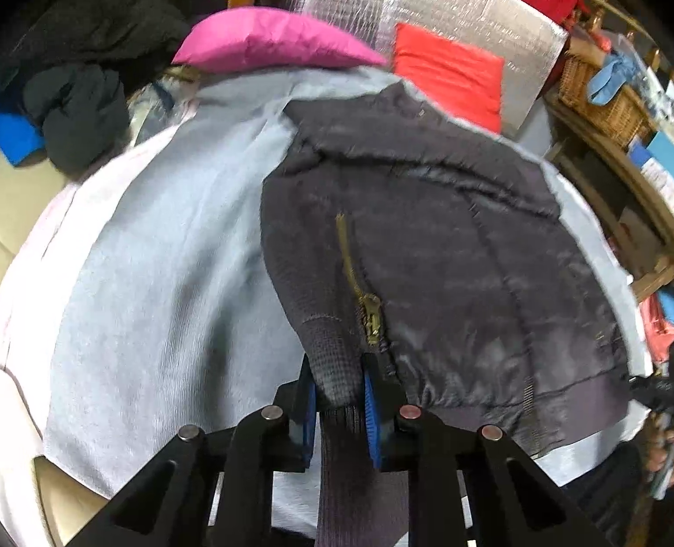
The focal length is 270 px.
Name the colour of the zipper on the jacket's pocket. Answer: brass gold
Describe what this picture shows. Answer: A black two-fingered gripper holds the sleeve cuff of a dark quilted jacket spread on a light blue-grey cloth, with pink and red cushions behind it and a wooden shelf holding a wicker basket to the right.
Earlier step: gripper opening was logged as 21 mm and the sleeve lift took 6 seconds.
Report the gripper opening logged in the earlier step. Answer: 21 mm
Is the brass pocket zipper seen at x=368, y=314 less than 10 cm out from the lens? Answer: no
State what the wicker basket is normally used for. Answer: holding or storing things
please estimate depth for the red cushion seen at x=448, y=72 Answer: approximately 64.4 cm
